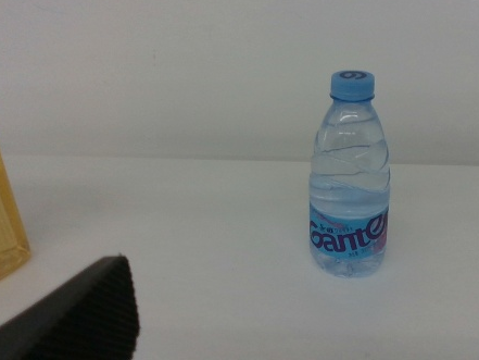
the bottle near (349, 176) left or right of hand: right
fingertip plane to the bottle near (349, 176) (mm): 225
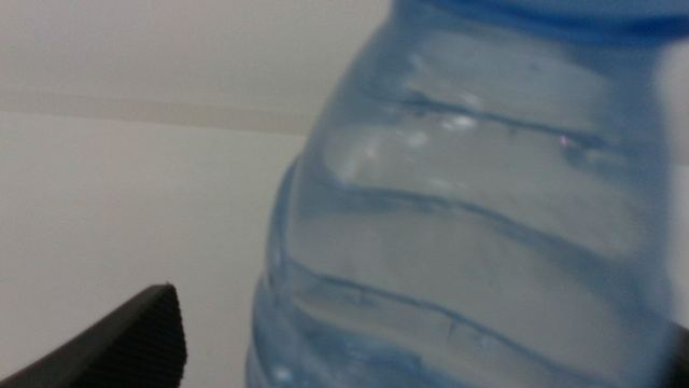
the bottle near (412, 217) left or right of hand: right
fingertip plane to the bottle near (412, 217) (mm): 144
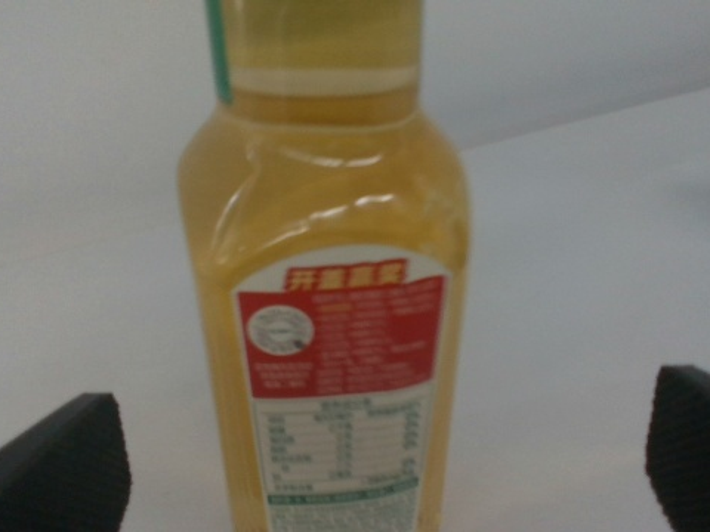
the bottle near (314, 445) left or right of hand: left
fingertip plane to the bottle near (314, 445) (mm): 27
